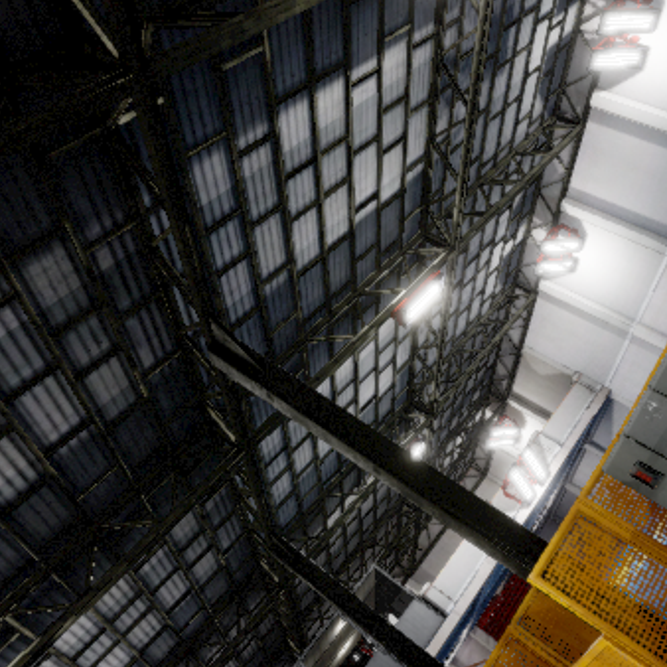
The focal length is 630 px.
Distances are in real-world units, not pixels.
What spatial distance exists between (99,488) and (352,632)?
1591 cm

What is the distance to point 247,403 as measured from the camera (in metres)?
13.9

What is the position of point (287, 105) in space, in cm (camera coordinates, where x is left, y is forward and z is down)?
(73, 1058, -374)

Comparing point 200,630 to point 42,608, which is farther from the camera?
point 200,630

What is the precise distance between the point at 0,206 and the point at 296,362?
8140 mm

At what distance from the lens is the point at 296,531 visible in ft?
65.9

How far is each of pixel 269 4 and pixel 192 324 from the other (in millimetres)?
4872

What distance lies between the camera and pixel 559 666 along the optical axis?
8649 millimetres

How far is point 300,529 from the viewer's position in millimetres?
20279

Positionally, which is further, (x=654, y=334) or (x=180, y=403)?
(x=654, y=334)

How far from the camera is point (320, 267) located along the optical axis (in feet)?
45.1

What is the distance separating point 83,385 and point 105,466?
79.3 inches

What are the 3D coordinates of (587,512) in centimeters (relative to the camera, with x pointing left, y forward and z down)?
(-249, 598, 175)

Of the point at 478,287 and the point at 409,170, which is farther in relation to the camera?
the point at 478,287

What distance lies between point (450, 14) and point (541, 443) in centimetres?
1682

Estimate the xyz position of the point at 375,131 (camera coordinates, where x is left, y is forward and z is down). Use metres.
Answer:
(-0.90, 12.95, -4.11)

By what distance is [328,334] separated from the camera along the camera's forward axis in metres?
15.4

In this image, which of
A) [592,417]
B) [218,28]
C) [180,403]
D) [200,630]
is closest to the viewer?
[218,28]

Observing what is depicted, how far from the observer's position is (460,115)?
1550cm

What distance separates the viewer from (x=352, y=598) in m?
14.8

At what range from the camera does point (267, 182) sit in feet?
36.4

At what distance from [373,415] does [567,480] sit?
16451mm

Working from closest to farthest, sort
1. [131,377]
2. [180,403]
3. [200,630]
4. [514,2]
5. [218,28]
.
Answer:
[218,28] → [131,377] → [180,403] → [514,2] → [200,630]
